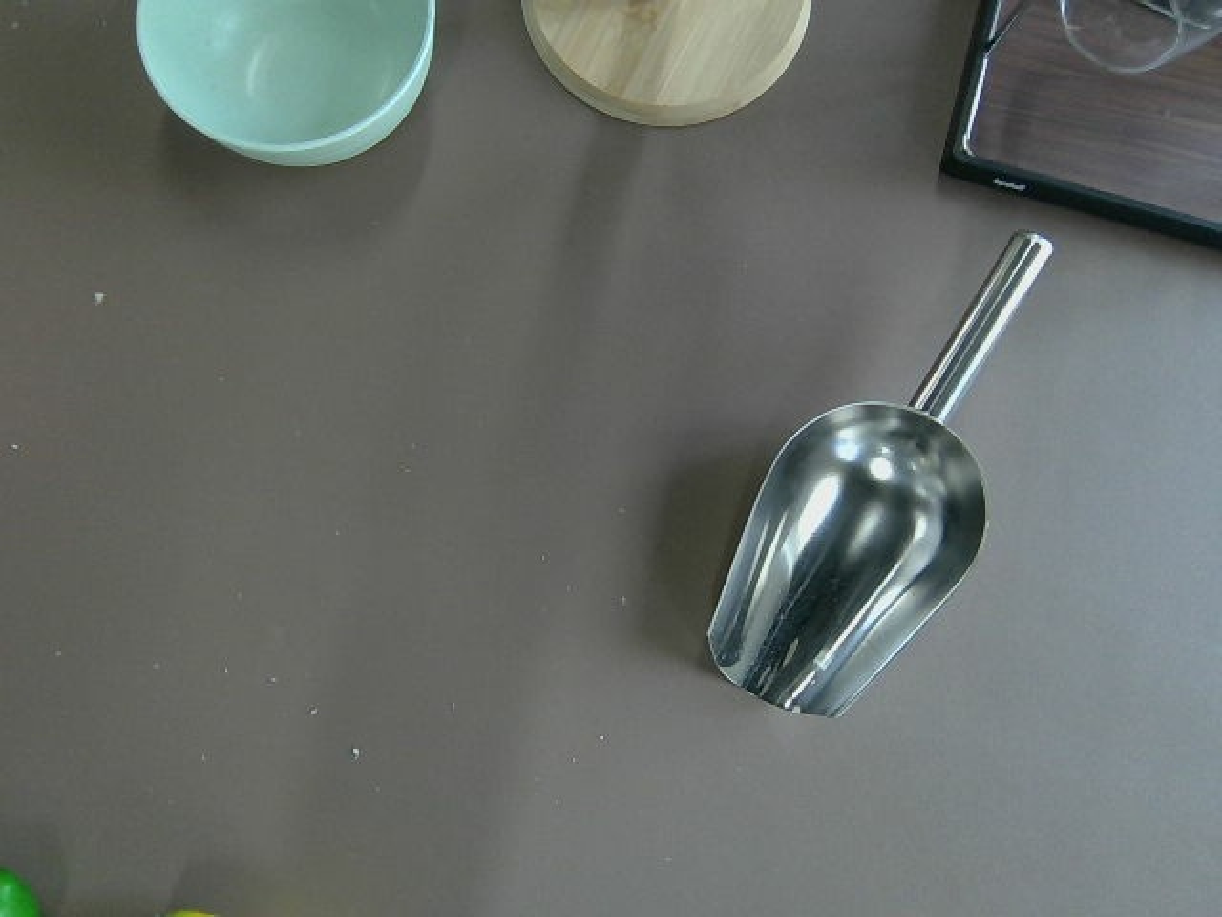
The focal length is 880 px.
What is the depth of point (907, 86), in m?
0.458
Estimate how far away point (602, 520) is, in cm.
42.3
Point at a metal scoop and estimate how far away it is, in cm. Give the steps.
Location: (863, 533)
Opposite edges: (810, 422), (984, 509)
Size in pixels = √((984 − 810)² + (509 − 422)²) = 195 px
True size ≈ 8.3 cm
Depth = focal length × true size / size in pixels = 880 × 8.3 / 195 = 37.5 cm
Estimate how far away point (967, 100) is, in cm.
44.6
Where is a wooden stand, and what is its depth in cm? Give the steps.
Location: (652, 62)
Opposite edges: (545, 63), (789, 63)
Size in pixels = 789 − 545 = 244 px
True size ≈ 12.5 cm
Depth = focal length × true size / size in pixels = 880 × 12.5 / 244 = 45.1 cm
